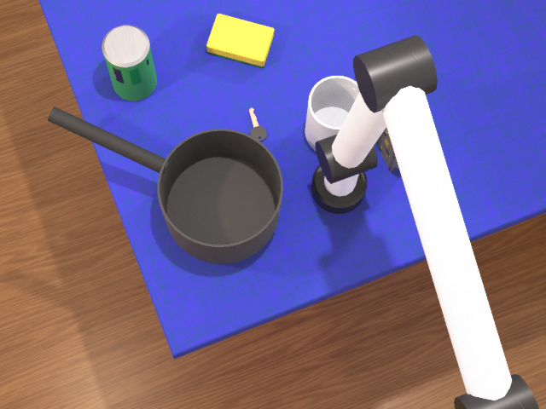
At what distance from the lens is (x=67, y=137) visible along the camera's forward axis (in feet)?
7.30

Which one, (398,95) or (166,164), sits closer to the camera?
(398,95)

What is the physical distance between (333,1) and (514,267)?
2.702ft

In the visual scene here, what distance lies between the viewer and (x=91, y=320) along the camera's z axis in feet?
6.88

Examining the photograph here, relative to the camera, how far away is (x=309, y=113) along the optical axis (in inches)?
56.51

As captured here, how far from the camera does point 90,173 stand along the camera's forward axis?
219.9 cm

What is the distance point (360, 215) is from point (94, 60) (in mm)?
464

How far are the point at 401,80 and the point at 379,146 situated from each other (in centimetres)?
51.0

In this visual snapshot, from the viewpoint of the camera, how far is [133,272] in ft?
7.00

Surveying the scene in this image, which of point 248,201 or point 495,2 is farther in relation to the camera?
point 495,2

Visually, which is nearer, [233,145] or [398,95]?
[398,95]

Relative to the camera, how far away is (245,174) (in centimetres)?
149.6

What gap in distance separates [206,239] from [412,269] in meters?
0.79

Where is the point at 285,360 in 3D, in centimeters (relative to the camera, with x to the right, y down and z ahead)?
(2.5, 31.6, 207.9)

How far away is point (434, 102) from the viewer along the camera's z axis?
1542 millimetres

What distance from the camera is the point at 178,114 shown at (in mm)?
1528

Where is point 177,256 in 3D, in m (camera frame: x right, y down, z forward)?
(-0.135, 0.074, 1.459)
